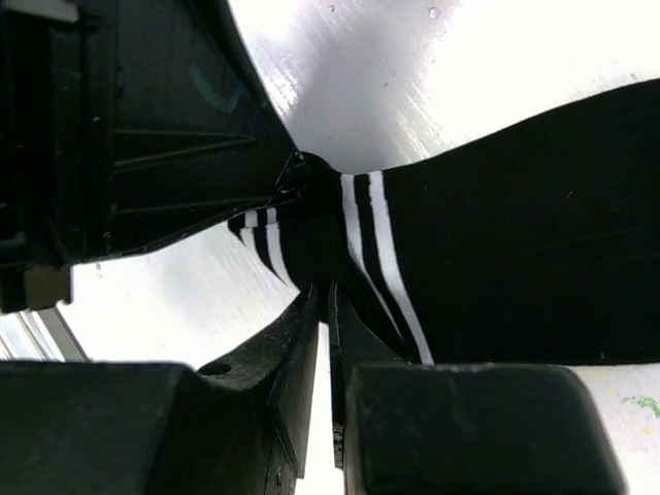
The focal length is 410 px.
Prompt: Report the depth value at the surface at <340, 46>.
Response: The surface at <340, 46> sits 14.5cm from the camera.

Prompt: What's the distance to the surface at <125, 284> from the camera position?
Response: Seen from the camera, the surface at <125, 284> lies at a depth of 20.4cm.

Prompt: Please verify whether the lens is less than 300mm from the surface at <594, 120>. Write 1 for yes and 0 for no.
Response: 1

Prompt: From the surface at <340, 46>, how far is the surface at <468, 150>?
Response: Measured point to point, the surface at <340, 46> and the surface at <468, 150> are 5.9cm apart.

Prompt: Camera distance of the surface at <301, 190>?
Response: From the lens, the surface at <301, 190> is about 14.7cm away.

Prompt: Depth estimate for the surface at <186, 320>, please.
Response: In this image, the depth of the surface at <186, 320> is roughly 19.3cm.

